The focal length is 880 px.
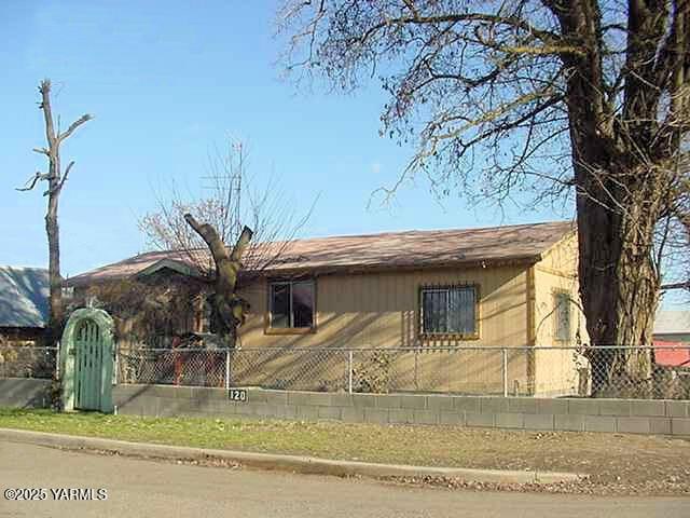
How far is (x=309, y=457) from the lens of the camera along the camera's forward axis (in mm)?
11680

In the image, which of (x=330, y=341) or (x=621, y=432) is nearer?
(x=621, y=432)

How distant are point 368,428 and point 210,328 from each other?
7537 millimetres

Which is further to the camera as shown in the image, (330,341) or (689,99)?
(330,341)

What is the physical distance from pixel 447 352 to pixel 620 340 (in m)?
4.55

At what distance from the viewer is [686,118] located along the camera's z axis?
14508 millimetres

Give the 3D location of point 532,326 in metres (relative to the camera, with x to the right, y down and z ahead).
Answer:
(3.98, 1.43, 18.61)

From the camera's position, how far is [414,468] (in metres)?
10.6

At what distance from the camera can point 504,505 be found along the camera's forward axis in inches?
354

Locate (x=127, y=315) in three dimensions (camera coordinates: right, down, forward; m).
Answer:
(-5.36, 1.40, 21.61)

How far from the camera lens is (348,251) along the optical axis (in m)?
22.6

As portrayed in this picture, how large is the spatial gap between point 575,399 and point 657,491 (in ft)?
14.3

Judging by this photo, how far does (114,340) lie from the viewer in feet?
62.7

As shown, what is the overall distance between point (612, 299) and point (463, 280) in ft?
14.3

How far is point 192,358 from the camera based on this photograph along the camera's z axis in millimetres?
18609

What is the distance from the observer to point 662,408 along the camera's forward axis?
13.4m

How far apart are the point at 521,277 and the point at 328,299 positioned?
502cm

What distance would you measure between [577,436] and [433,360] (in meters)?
6.00

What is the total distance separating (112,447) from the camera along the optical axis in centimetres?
1340

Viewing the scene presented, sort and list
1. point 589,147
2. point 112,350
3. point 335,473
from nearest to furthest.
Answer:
point 335,473, point 589,147, point 112,350

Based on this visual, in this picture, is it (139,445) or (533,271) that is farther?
(533,271)

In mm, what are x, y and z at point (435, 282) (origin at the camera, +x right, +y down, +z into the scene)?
(2038, 525, 19812)

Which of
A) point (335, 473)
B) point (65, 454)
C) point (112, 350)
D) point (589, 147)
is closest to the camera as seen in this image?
point (335, 473)
